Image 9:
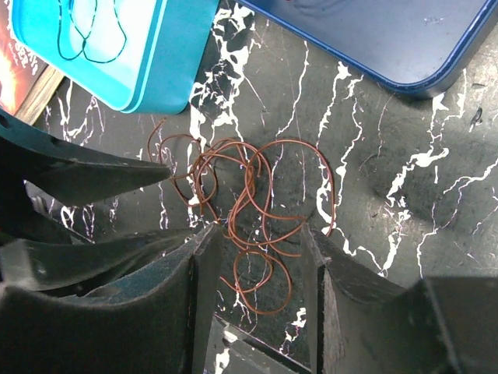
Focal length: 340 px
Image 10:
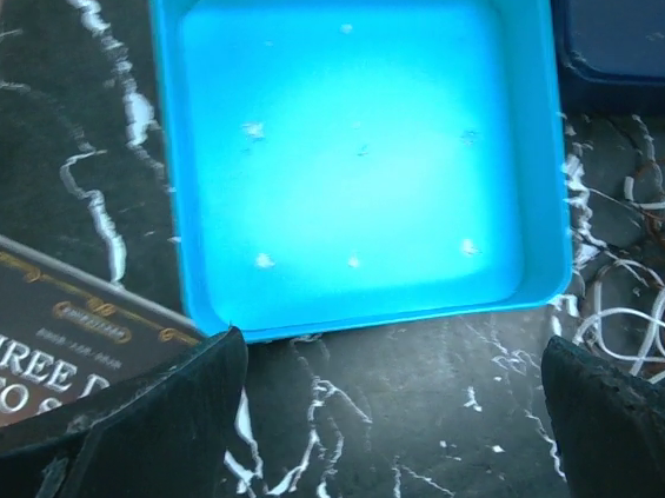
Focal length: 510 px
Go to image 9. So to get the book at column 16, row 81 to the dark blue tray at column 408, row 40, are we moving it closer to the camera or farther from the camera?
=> Closer.
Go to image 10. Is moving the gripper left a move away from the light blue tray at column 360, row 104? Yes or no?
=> No.
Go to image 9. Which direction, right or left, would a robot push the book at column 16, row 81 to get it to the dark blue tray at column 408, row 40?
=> Right.
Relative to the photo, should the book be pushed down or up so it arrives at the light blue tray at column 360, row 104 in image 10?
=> Up.
